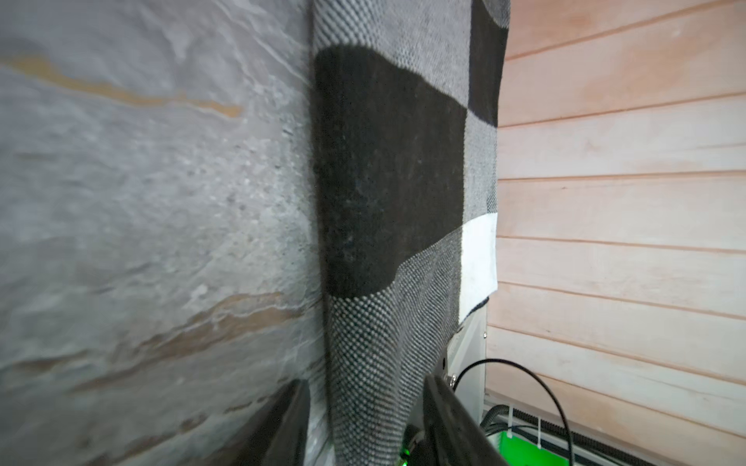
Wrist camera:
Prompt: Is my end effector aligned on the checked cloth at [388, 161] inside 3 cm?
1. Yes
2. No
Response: 2. No

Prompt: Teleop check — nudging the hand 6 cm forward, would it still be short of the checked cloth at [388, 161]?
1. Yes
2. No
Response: 2. No

